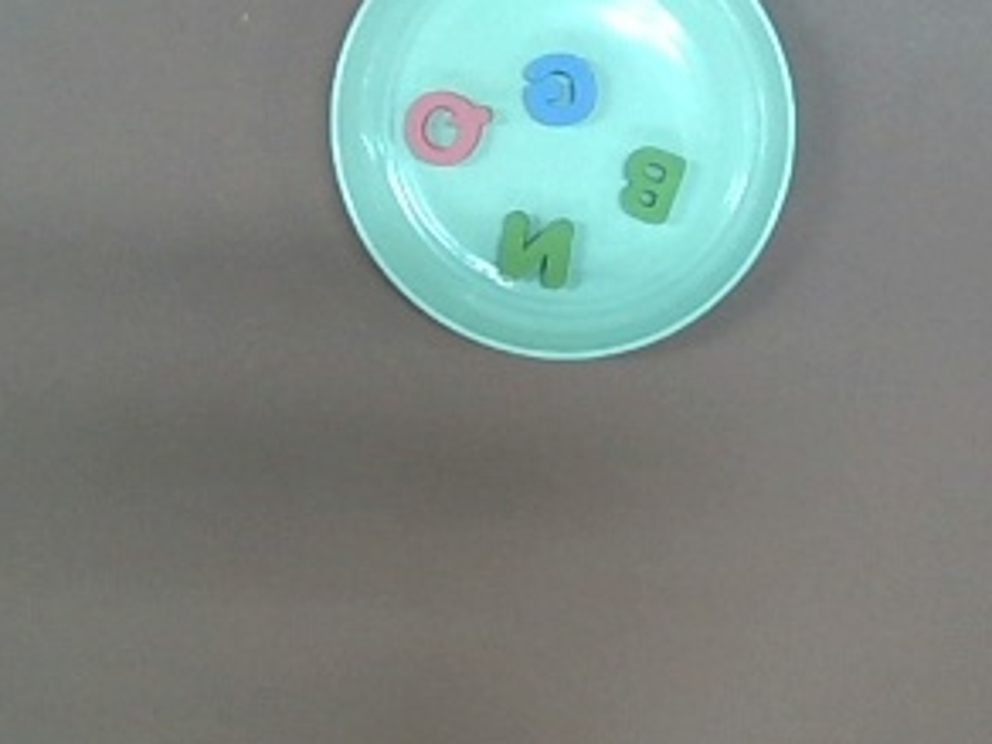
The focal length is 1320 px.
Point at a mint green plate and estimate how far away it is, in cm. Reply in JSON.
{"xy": [558, 107], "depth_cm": 57.7}
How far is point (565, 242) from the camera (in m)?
0.586
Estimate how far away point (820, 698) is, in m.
0.629
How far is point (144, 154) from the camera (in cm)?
58.9
